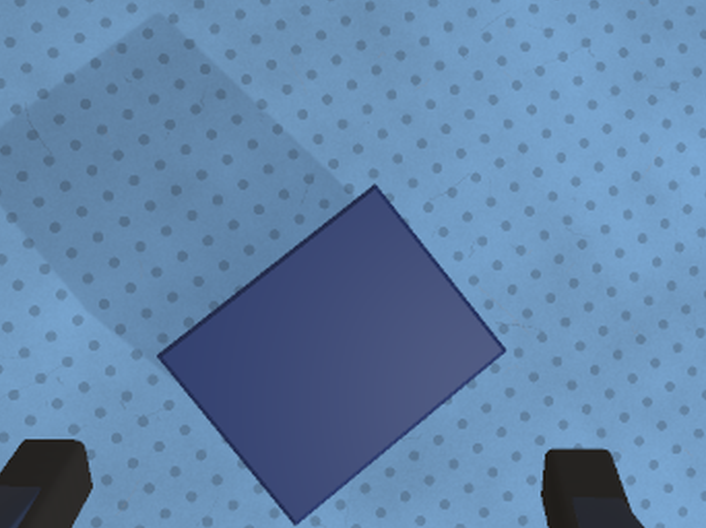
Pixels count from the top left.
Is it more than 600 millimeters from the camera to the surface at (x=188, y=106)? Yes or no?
No
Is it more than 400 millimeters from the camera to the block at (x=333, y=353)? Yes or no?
No
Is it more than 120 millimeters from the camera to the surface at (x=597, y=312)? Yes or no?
Yes
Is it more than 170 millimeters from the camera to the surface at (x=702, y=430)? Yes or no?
Yes
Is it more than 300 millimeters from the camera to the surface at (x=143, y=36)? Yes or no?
No
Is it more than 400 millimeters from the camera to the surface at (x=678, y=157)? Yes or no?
No
